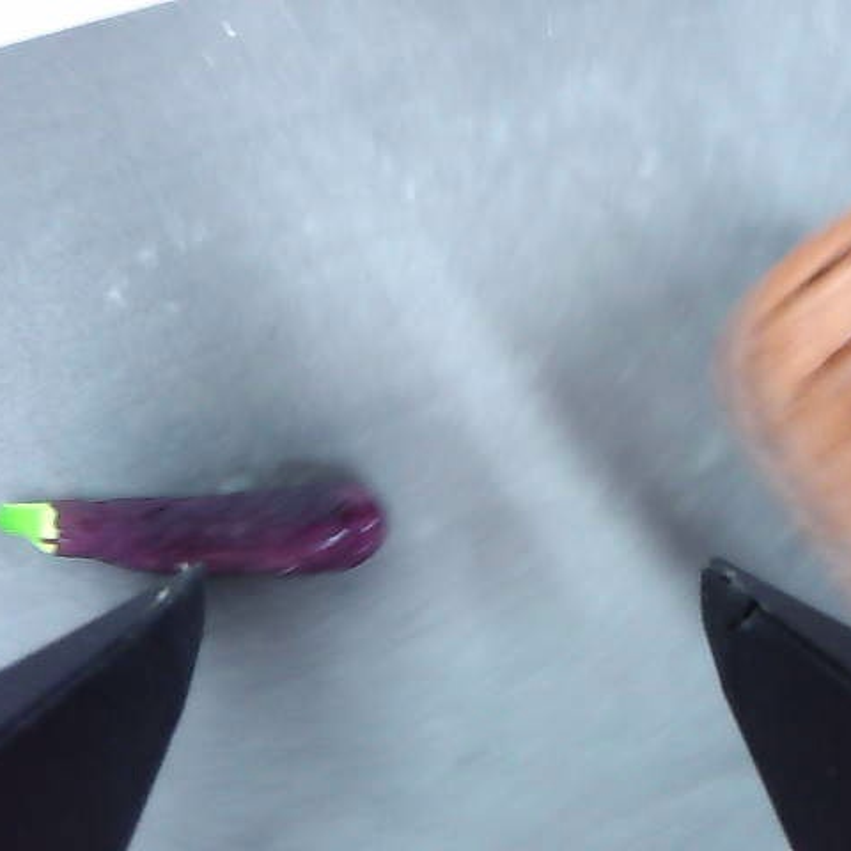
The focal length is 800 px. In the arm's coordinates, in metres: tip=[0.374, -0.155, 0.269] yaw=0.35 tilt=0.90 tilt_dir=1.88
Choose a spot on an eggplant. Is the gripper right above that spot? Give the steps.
Eggplant: at (211, 529)
Where the gripper would land: (433, 786)
Offset right in the picture ≈ -0.100 m
Offset up in the picture ≈ 0.099 m
Picture right, in the arm's axes = (cos(yaw), sin(yaw)) = (cos(0.35), sin(0.35)) = (0.939, 0.343)
Picture up, in the arm's axes = (-sin(yaw), cos(yaw)) = (-0.343, 0.939)
Move = offset right × picture right + offset up × picture up = -0.100 × (0.939, 0.343) + 0.099 × (-0.343, 0.939) = (-0.128, 0.059) m
New position = tip + move = (0.374, -0.155) + (-0.128, 0.059) = (0.246, -0.096) m
Distance to move = √((-0.128)² + 0.059²) = 0.141 m
Lined up (within 0.02 m)? 0.141 ≥ 0.02, so no
